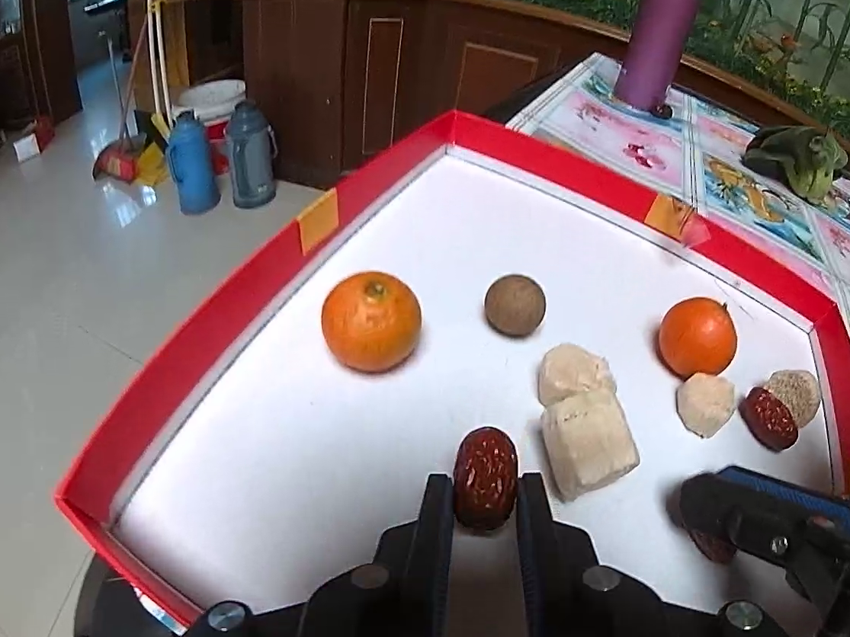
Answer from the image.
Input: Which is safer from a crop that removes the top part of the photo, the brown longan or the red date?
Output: The red date
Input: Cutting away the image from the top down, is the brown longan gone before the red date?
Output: Yes
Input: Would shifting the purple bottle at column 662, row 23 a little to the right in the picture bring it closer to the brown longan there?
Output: No
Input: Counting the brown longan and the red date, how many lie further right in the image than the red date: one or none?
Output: None
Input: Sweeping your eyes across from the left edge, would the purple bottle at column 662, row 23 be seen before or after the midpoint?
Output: After
